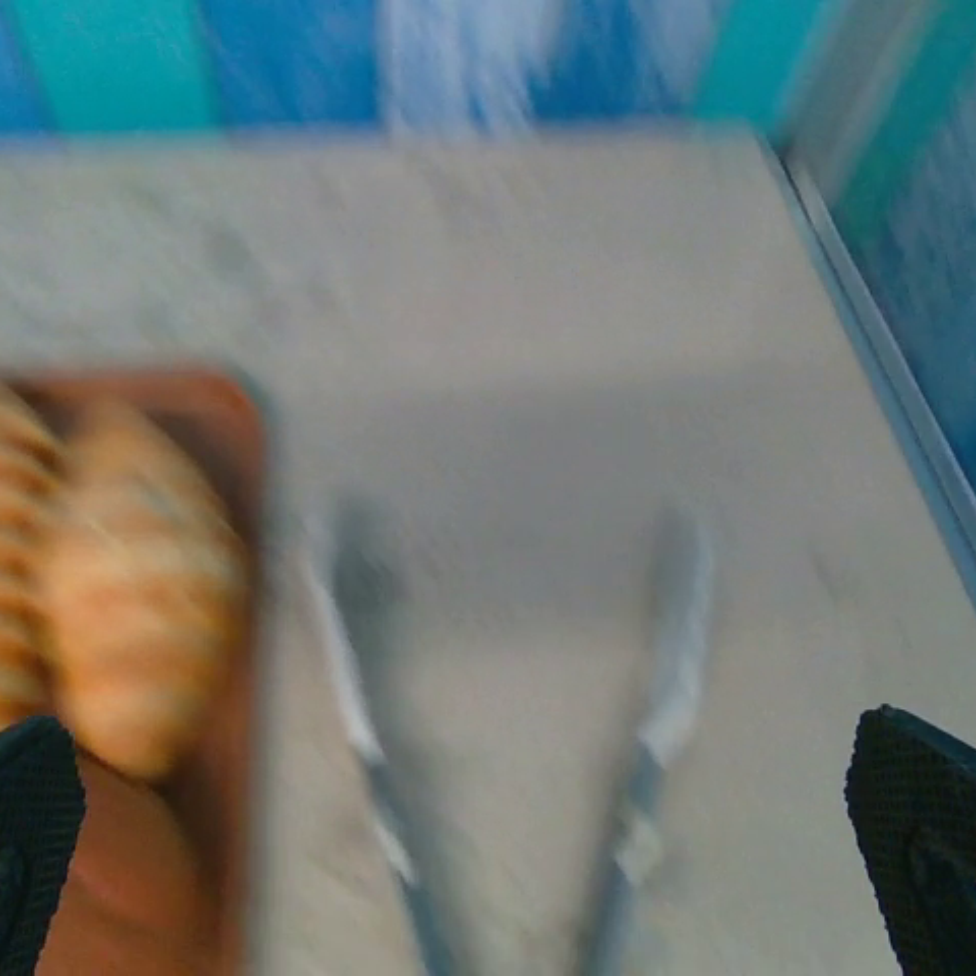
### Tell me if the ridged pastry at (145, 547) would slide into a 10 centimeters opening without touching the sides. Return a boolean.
True

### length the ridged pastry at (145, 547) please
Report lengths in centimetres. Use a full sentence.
The estimate for the length of the ridged pastry at (145, 547) is 11.9 centimeters.

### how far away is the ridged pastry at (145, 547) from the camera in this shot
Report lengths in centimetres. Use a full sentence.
The ridged pastry at (145, 547) lies at roughly 26.6 centimeters from the camera.

